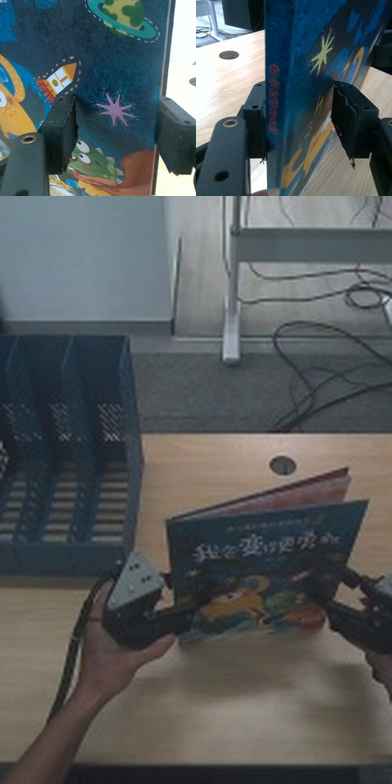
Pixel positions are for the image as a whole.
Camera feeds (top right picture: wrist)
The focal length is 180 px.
At what distance from the camera does the surface at column 207, row 105 appear in metres? Leave out the unit. -> 0.307
At what distance from the camera does the book @ column 302, row 61 appear in metres? Leave out the unit. -> 0.060
At what distance from the camera does the surface at column 301, row 62 appear in metres? Leave out the unit. -> 0.060
At what distance from the camera does the surface at column 290, row 180 appear in metres? Leave out the unit. -> 0.100
